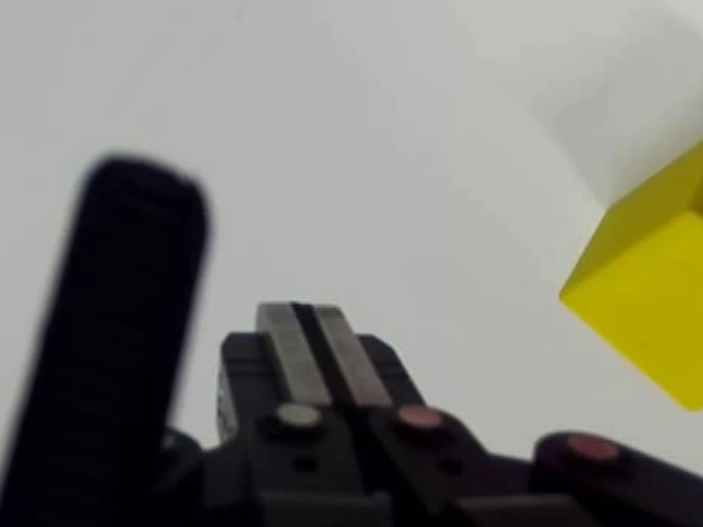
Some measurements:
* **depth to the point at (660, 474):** 0.126 m.
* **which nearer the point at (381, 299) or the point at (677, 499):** The point at (677, 499).
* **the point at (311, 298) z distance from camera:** 0.430 m.
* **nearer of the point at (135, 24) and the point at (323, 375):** The point at (323, 375).
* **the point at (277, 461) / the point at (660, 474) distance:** 0.043 m.
